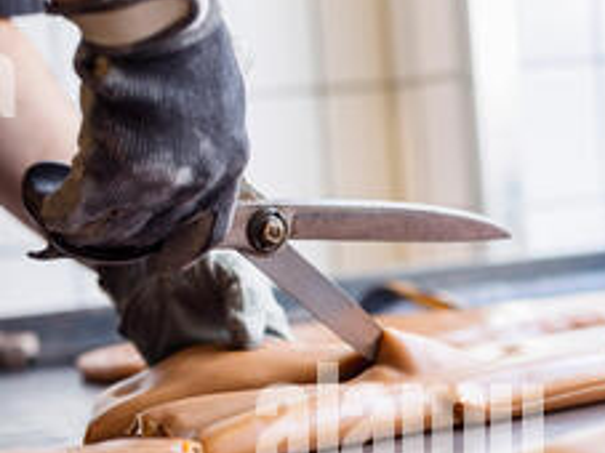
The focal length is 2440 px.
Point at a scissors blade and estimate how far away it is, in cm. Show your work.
Location: (369, 222)
Endpoints: (235, 214), (507, 233)
Size in pixels = √((507 − 235)² + (233 − 214)²) = 273 px
Physical size ≈ 14.8 cm
Depth = focal length × physical size ÷ size in pixels = 2440 × 14.8 ÷ 273 = 132.3 cm
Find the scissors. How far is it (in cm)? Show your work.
Location: (281, 254)
Endpoints: (25, 195), (505, 238)
Size in pixels = √((505 − 25)² + (238 − 195)²) = 482 px
Physical size ≈ 25.5 cm
Depth = focal length × physical size ÷ size in pixels = 2440 × 25.5 ÷ 482 = 129.1 cm
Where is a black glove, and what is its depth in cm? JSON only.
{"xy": [150, 121], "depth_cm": 112.7}
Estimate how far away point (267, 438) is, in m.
1.208
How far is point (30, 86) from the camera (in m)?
1.421
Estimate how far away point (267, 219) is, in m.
1.248
